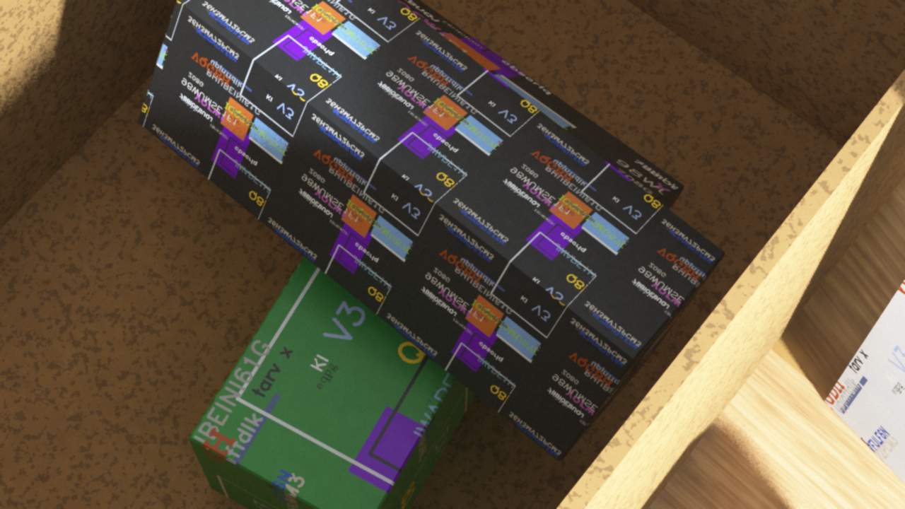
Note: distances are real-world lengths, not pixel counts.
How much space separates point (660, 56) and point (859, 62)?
10.7 cm

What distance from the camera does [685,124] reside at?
2.611 feet

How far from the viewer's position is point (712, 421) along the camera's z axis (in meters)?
0.731

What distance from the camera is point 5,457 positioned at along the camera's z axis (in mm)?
735

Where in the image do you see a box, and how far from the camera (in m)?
(431,198), 0.613 m

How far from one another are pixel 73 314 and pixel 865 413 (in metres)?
0.334

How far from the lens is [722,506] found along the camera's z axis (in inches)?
28.79

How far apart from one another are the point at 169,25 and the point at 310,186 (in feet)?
0.252

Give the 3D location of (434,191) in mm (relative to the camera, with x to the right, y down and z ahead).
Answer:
(-6, -22, 615)

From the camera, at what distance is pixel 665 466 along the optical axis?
668mm

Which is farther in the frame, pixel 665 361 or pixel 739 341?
pixel 665 361

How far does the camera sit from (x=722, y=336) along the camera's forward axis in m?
0.535

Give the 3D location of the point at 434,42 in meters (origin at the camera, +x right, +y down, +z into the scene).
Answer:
(-0.007, -0.080, 0.664)

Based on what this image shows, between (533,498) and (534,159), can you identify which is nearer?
(534,159)

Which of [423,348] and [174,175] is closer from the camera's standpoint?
[423,348]

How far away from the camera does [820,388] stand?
2.468ft

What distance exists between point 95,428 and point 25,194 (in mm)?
110

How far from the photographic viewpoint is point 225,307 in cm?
76.1
